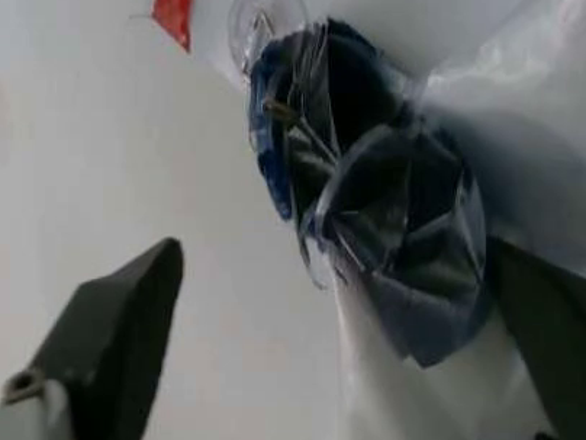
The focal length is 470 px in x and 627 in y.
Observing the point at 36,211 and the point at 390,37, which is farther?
the point at 36,211

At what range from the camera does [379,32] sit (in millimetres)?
152

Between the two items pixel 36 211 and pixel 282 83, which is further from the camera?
pixel 36 211

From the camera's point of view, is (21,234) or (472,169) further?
(21,234)

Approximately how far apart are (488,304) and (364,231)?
0.04 metres

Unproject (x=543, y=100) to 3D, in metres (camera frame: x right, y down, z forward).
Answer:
(0.060, -0.021, 0.115)

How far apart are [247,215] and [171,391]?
0.481ft

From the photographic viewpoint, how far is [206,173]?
22.8 centimetres

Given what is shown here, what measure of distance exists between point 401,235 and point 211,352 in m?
0.17

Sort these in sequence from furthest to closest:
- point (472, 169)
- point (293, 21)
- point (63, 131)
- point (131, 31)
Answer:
1. point (63, 131)
2. point (131, 31)
3. point (293, 21)
4. point (472, 169)

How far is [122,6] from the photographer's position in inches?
9.25

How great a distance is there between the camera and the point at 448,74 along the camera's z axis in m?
0.14

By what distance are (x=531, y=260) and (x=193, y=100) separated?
155mm

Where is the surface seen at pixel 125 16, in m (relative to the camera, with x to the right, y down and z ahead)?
(-0.083, -0.075, 0.236)

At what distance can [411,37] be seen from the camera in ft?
0.48

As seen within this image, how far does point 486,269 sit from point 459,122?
3.1 cm

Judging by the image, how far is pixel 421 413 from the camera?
0.17m

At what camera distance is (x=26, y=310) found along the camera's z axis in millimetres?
471

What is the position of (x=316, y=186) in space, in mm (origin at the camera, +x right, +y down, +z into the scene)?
(8, -8, 153)

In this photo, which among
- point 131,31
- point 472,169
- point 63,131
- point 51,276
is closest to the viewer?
point 472,169

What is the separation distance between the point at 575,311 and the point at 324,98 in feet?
0.26

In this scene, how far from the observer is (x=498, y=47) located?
0.12m

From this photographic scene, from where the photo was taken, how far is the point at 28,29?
0.991ft
